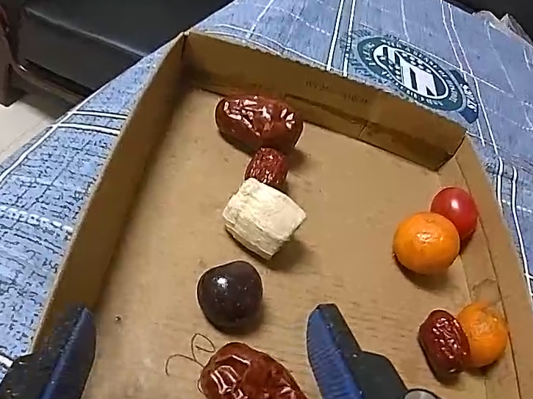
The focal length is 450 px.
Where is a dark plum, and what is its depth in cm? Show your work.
Location: (230, 294)
Opposite edges: (199, 306), (263, 291)
Size in pixels = √((263 - 199)² + (306 - 291)²) = 66 px
True size ≈ 2.5 cm
Depth = focal length × true size / size in pixels = 450 × 2.5 / 66 = 17.0 cm
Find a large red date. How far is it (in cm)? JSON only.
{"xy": [256, 397], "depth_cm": 13.5}
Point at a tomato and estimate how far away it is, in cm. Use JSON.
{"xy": [455, 210], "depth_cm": 23.1}
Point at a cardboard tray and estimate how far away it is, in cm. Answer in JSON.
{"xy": [101, 214], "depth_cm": 17.1}
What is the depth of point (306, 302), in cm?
19.1
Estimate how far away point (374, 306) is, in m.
0.198
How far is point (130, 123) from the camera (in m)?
0.196
